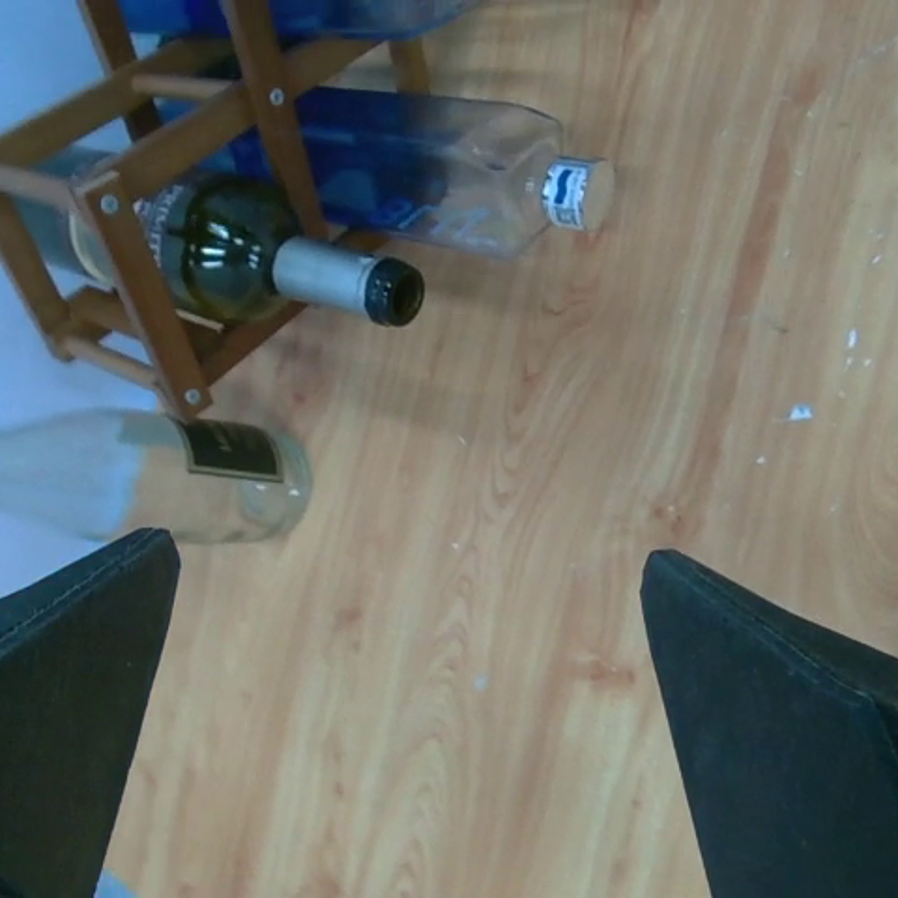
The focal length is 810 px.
- Would you say the lettered bottle at pixel column 444, row 169 is less than 20 cm from the gripper's fingertips? Yes or no?
- no
- In this wrist-cam shot, is the wine bottle at pixel column 101, row 472 on the left or the right side of the fingers? Reply in plain English.
- Relative to the gripper, the wine bottle at pixel column 101, row 472 is on the left.
- What distance lies between the rack at pixel column 195, row 347 and the tips of the gripper (centimetres)? Reply in plain English.
- Distance from the claw tips to the rack at pixel column 195, row 347 is estimated at 29.7 cm.
- How far ahead along the tool axis is the wine bottle at pixel column 101, row 472 from the TCP (centimetres)? Reply in plain English.
- In the pointing direction, the distance still to close between the jaws and the wine bottle at pixel column 101, row 472 is 19.5 cm.
